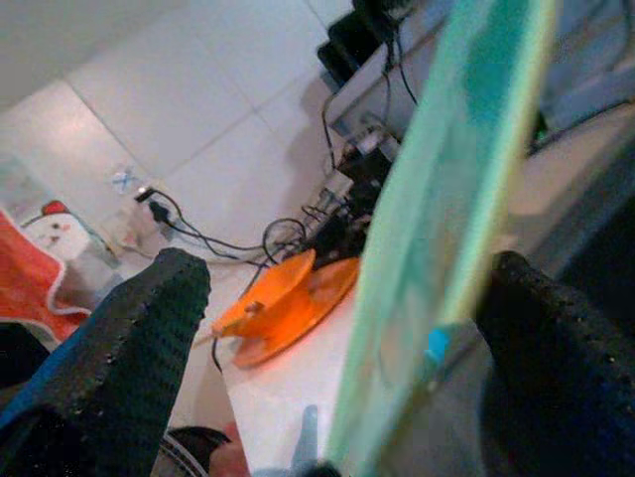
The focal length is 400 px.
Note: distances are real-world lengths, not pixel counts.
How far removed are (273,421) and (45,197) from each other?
31.27 inches

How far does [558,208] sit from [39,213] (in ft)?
3.251

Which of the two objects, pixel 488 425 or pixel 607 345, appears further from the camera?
pixel 488 425

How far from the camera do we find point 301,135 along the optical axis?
95.3 centimetres

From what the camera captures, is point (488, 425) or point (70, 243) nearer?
point (488, 425)

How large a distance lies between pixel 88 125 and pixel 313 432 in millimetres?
855

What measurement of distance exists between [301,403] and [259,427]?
0.180ft

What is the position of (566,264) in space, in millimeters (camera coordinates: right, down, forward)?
(197, 26, 313)

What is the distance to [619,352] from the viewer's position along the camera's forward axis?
61 millimetres

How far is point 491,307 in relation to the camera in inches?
3.45

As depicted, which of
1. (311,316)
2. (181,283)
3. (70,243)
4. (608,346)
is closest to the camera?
(608,346)

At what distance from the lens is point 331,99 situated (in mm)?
919

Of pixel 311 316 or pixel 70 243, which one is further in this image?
pixel 70 243

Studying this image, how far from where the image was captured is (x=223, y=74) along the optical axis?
921 mm

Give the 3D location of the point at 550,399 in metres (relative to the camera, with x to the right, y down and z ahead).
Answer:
(0.042, 0.030, 0.070)

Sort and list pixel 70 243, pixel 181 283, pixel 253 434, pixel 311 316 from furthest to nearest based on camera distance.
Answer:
1. pixel 70 243
2. pixel 311 316
3. pixel 253 434
4. pixel 181 283

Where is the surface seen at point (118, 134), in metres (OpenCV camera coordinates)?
(-0.450, -0.219, 0.893)

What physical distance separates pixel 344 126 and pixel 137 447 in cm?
95.9

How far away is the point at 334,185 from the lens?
0.820 m

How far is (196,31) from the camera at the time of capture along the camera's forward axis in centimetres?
90.8

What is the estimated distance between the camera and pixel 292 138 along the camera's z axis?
95.0cm

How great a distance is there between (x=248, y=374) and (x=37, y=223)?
660 millimetres

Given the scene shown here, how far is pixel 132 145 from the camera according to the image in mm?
898
